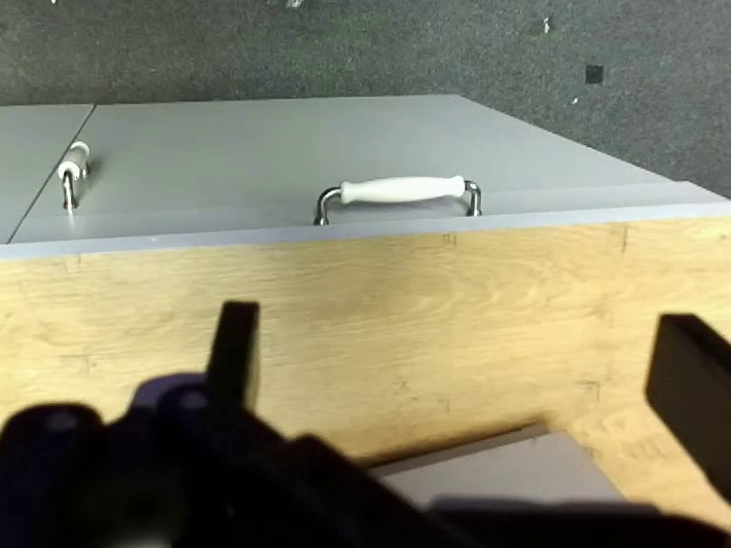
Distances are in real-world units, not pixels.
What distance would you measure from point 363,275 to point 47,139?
537 millimetres

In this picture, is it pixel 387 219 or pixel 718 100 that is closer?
pixel 387 219

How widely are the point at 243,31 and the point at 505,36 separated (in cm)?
44.1

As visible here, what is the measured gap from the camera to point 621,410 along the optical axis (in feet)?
1.95

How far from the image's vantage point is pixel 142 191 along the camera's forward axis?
2.105ft

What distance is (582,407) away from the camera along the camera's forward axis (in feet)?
1.92

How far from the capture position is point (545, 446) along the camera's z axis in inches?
22.00

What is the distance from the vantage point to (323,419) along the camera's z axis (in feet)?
1.74

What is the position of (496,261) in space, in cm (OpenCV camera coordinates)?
(8.7, -0.8, 52.1)

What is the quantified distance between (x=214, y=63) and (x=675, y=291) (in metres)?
0.84

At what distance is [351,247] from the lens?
49.0 centimetres

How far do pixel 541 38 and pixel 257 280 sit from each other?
98.9 cm

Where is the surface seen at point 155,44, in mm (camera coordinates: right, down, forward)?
(-327, -358, 1149)

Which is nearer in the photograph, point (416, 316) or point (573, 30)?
point (416, 316)

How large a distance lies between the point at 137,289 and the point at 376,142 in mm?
451

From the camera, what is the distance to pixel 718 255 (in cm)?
56.8

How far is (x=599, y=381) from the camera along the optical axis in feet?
1.90

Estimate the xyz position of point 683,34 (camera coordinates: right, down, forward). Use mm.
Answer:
(552, -420, 1372)

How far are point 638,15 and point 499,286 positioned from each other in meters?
1.00

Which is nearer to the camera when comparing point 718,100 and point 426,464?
point 426,464

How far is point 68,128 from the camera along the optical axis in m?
0.91
